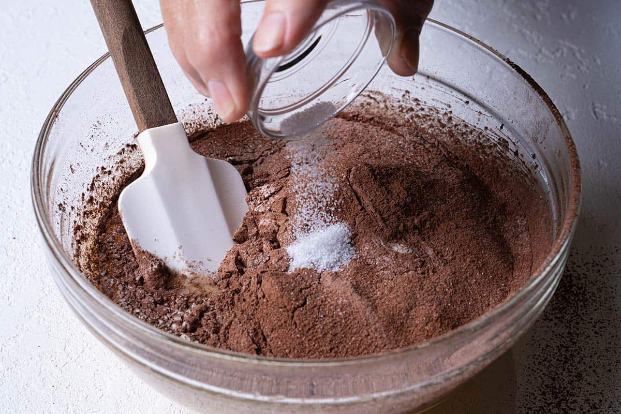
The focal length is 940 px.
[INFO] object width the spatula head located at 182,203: 0.056 m
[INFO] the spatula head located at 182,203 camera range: 0.419 m
